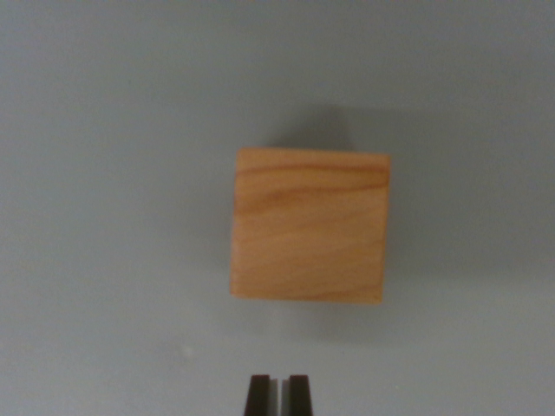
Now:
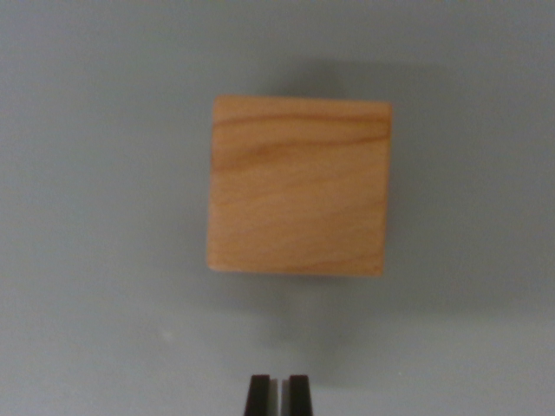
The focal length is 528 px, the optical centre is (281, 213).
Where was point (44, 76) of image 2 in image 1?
[82, 119]
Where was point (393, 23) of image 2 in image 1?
[392, 74]
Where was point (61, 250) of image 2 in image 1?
[95, 274]
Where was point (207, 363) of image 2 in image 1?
[224, 376]
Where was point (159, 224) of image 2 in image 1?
[182, 251]
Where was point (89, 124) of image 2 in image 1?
[122, 162]
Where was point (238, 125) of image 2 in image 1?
[257, 173]
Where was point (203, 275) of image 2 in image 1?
[221, 297]
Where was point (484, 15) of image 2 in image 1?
[474, 66]
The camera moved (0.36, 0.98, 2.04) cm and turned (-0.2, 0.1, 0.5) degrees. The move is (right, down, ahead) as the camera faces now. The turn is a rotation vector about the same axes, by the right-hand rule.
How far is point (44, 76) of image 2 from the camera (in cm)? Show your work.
In image 1: (82, 119)
Lens distortion: small
Corrected for the turn = (82, 119) rotated by (0.2, -0.1, -0.5) degrees = (80, 119)
Shift in y = 119 - 76 = 43 px
Pixels from centre = 119 - 213 = -94 px
Depth = (focal length * move down - pixels from centre * move ahead) / shift = (528 * 0.98 - (-94) * 2.04) / 43 = (517.44 - (-191.76)) / 43 = 709.2 / 43 = 16.5 cm
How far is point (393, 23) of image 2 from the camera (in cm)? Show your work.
In image 1: (392, 74)
Lens distortion: small
Corrected for the turn = (392, 74) rotated by (0.2, -0.1, -0.5) degrees = (390, 71)
Shift in y = 71 - 23 = 48 px
Pixels from centre = 71 - 213 = -142 px
Depth = (focal length * move down - pixels from centre * move ahead) / shift = (528 * 0.98 - (-142) * 2.04) / 48 = (517.44 - (-289.68)) / 48 = 807.12 / 48 = 16.8 cm
